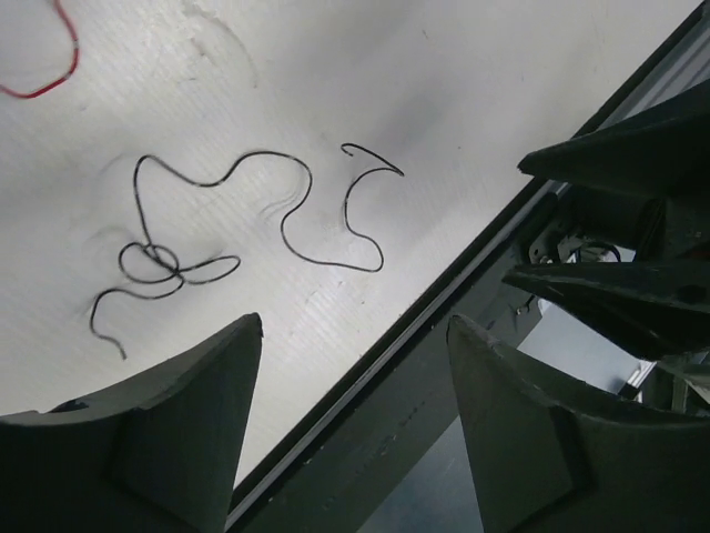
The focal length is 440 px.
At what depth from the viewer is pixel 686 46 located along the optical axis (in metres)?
0.47

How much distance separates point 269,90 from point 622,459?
0.735 feet

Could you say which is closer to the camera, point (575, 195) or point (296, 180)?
point (296, 180)

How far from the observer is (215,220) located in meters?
0.23

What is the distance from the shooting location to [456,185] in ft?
1.10

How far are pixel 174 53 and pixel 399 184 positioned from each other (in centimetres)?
15.9

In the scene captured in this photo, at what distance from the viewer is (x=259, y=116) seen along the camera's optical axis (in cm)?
22.8

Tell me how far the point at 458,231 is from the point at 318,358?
15.2cm

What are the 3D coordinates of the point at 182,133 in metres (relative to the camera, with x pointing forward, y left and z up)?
(0.209, 0.085, 0.067)

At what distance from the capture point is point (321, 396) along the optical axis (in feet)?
1.09

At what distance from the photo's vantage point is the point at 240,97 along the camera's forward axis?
8.61 inches

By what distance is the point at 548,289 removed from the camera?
205 millimetres

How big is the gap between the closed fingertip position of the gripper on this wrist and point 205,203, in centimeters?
12.3

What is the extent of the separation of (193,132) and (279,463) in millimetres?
248

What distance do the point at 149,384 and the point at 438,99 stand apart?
0.879ft

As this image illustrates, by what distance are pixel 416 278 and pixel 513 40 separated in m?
0.19

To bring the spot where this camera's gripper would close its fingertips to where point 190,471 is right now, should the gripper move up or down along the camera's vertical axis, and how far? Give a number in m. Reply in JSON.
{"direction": "down", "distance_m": 0.022}

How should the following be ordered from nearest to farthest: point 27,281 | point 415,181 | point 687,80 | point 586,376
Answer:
point 27,281, point 415,181, point 687,80, point 586,376

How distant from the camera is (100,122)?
188 millimetres

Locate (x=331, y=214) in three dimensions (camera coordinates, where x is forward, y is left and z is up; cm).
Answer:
(27.7, 1.7, 3.7)

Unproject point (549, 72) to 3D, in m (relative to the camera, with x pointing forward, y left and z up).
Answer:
(0.351, -0.156, 0.163)

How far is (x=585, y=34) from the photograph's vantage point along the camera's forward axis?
1.183 feet

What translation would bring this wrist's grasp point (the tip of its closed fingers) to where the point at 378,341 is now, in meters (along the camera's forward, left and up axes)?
(0.200, -0.018, -0.037)

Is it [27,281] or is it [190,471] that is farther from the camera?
[27,281]

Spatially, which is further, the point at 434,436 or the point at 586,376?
the point at 586,376

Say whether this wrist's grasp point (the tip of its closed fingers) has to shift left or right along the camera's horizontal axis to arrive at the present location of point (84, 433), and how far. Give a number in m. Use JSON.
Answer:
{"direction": "left", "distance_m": 0.032}

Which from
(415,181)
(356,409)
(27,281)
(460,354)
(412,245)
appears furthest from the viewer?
(356,409)
